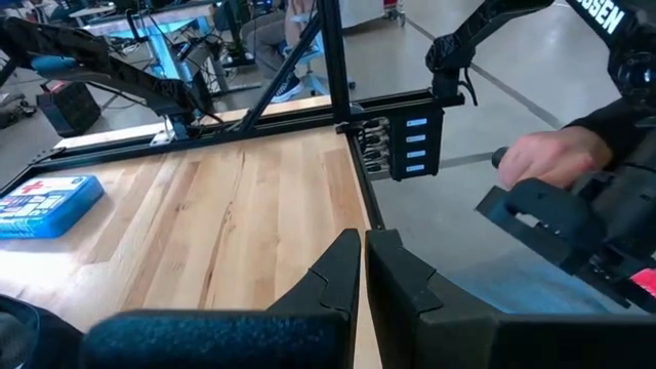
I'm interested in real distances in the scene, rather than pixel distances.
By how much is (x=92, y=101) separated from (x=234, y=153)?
3602 mm

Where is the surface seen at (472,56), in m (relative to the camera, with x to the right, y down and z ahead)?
(0.307, -0.283, 0.714)

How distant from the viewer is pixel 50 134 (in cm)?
317.1

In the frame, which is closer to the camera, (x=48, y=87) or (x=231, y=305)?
(x=231, y=305)

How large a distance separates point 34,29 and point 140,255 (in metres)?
0.327

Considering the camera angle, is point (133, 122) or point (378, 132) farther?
point (133, 122)

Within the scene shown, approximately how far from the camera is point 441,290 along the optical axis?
0.218 feet

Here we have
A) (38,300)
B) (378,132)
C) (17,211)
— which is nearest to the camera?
(38,300)

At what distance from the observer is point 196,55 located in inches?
98.93

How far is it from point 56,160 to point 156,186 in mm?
333

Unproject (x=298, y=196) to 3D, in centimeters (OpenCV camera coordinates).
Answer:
(-5.5, 1.5, 58.5)

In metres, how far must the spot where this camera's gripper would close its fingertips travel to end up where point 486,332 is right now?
0.071

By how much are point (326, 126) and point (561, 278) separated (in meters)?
0.549

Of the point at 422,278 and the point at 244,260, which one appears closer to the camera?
the point at 422,278

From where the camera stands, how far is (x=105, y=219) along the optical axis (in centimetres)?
60.0

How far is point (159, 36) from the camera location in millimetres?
2114

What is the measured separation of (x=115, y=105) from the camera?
12.214ft

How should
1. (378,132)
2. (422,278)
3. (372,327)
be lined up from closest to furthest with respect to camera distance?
(422,278) < (372,327) < (378,132)

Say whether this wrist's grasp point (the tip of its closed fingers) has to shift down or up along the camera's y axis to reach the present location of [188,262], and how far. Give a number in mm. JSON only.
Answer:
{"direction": "down", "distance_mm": 93}

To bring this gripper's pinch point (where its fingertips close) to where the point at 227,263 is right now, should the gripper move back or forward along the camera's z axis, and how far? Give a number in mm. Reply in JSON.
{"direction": "forward", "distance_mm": 369}

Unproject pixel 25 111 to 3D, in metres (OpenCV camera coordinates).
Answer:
(-3.385, -0.848, 3.641)

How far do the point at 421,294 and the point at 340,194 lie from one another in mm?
511

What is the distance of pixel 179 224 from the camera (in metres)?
0.563

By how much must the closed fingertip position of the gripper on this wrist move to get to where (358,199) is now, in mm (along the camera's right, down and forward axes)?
(37, 1, 449)

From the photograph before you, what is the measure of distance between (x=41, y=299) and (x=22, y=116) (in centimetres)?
450.7

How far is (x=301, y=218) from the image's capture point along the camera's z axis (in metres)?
0.536

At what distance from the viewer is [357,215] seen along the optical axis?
0.526m
